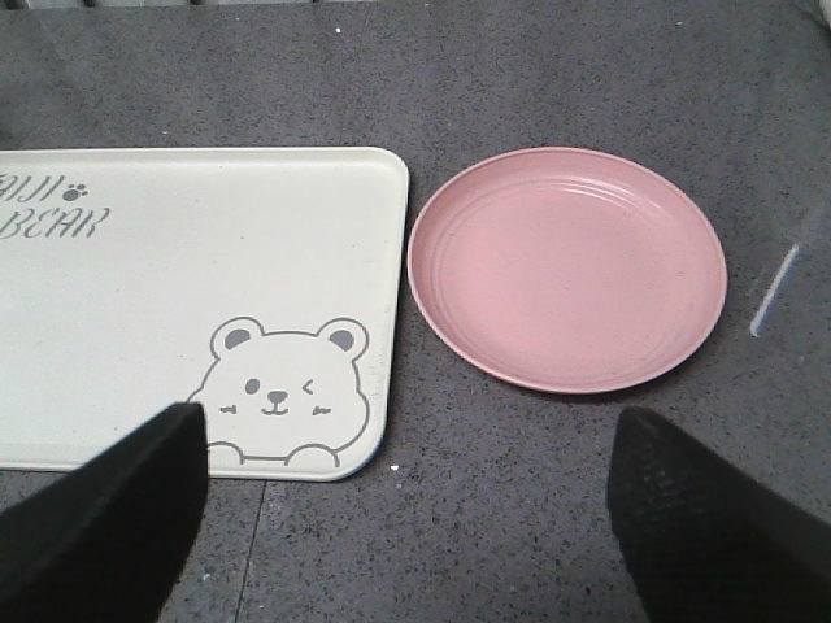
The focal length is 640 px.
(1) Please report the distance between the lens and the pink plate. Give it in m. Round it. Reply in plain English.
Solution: In this image, the depth of the pink plate is roughly 0.44m.
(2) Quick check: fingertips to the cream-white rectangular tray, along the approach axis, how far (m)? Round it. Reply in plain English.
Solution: The remaining forward travel before the fingers are even with the cream-white rectangular tray is 0.33m.
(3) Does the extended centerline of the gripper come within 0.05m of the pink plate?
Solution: No
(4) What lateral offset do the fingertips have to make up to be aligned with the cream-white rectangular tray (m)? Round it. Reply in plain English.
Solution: The lateral offset of the cream-white rectangular tray from the gripper fingertips is 0.13m left.
